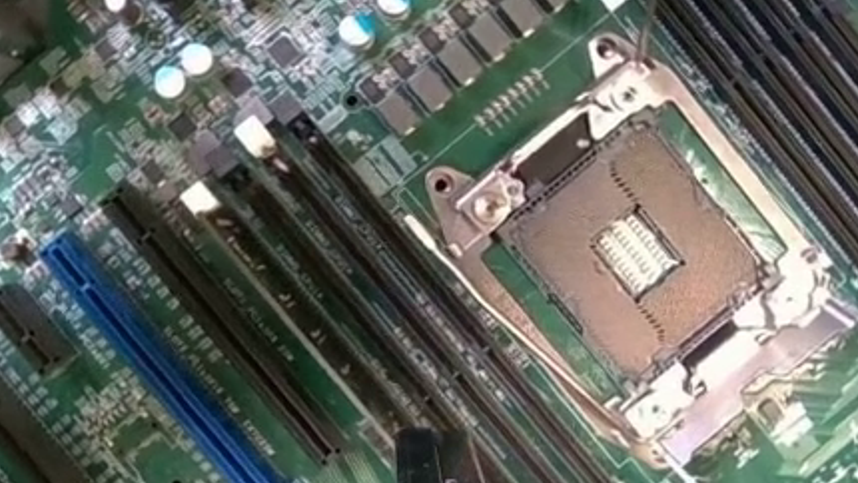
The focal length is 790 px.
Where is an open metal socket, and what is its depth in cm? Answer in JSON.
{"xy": [645, 244], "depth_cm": 21.0}
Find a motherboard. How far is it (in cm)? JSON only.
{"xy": [336, 46], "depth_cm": 20.8}
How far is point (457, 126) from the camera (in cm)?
20.8
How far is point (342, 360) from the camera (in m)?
0.209
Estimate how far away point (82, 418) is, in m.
0.211
